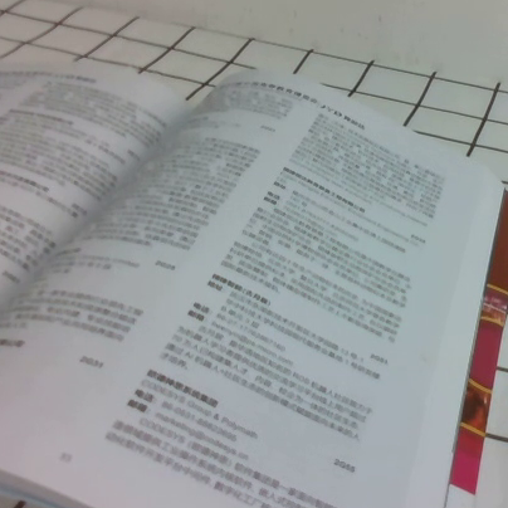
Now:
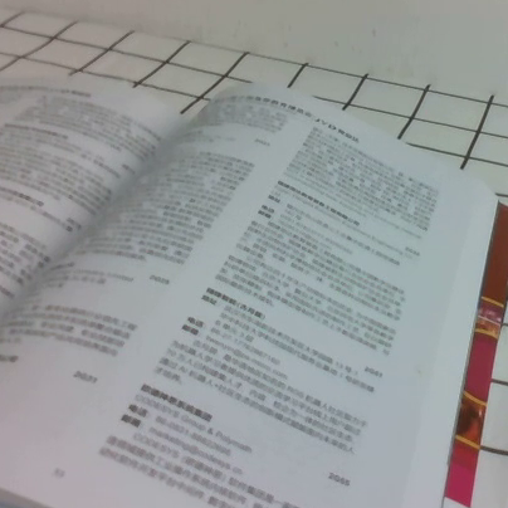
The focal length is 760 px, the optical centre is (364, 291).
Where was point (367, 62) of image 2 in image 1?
[373, 49]
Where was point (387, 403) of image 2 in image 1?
[393, 390]
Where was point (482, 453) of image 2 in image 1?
[487, 440]
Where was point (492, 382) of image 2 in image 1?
[497, 370]
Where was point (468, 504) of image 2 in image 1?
[473, 491]
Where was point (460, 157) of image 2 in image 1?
[466, 145]
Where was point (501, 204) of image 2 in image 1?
[507, 192]
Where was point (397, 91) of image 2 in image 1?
[404, 78]
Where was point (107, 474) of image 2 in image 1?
[113, 459]
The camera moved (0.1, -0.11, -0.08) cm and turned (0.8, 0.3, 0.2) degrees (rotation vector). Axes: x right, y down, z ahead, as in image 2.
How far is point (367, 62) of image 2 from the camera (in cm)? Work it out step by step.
In image 1: (373, 49)
Lens distortion: small
Corrected for the turn = (373, 49) rotated by (-0.8, -0.3, -0.2) degrees = (368, 61)
Shift in x = 368 − 367 = 1 px, too small to triangulate
Estimated depth ≈ 55.9 cm
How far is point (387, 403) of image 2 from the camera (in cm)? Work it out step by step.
In image 1: (393, 390)
Lens distortion: small
Corrected for the turn = (393, 390) rotated by (-0.8, -0.3, -0.2) degrees = (389, 401)
Shift in x = 389 − 387 = 2 px, too small to triangulate
Estimated depth ≈ 30.7 cm
